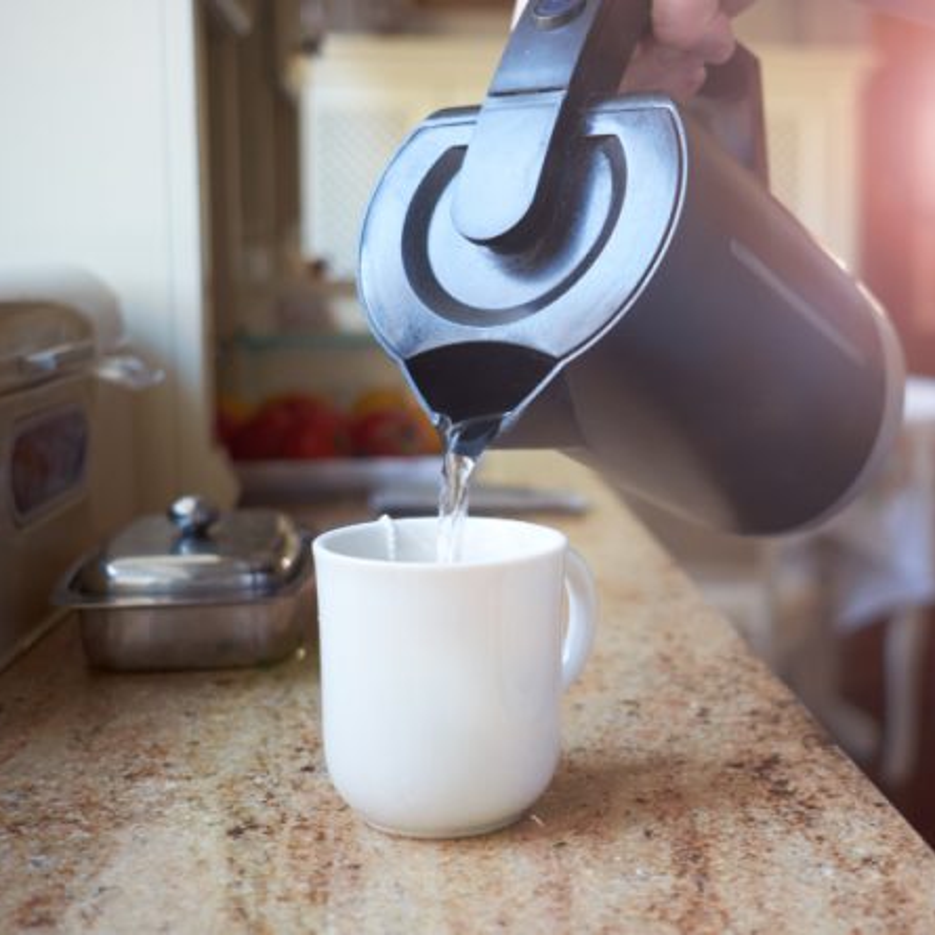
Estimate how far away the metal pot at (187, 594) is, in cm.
81.1
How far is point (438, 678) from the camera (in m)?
0.562
